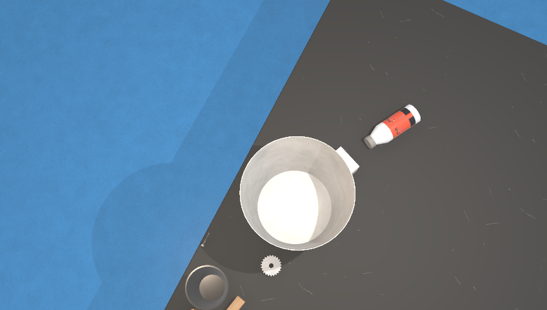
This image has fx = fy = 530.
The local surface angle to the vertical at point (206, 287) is 90 deg.
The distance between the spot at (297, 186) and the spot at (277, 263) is 0.18 metres.
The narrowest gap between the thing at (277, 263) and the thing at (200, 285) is 0.09 metres.
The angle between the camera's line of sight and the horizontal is 75 deg.
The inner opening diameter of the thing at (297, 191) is 0.23 metres.
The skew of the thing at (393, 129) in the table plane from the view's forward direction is 58 deg.
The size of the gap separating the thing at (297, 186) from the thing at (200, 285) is 0.11 metres.
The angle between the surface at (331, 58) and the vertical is 90 deg.
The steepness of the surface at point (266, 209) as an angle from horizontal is 0 deg.
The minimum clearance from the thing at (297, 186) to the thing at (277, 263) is 0.03 metres.
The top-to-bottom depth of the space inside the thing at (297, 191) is 0.19 metres.
